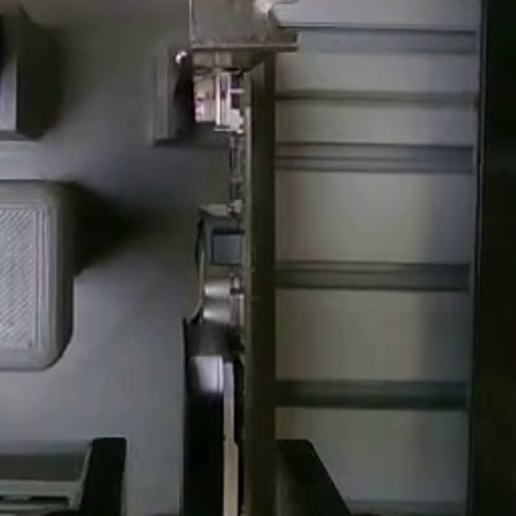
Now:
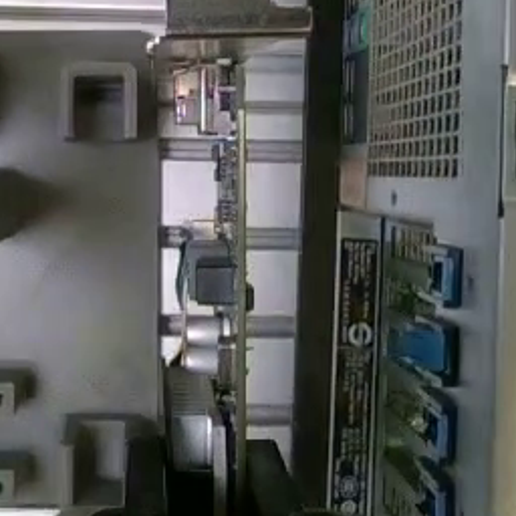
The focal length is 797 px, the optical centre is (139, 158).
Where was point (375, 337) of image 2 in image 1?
out of view
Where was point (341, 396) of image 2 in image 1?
out of view
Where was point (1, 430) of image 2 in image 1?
out of view
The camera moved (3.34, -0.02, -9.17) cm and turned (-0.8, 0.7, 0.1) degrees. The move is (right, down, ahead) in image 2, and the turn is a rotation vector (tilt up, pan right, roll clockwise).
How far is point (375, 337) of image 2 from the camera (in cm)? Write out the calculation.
In image 1: out of view, so can't triangulate
Estimated depth: about 33.7 cm
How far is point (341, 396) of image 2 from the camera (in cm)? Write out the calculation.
In image 1: out of view, so can't triangulate
Estimated depth: about 33.7 cm
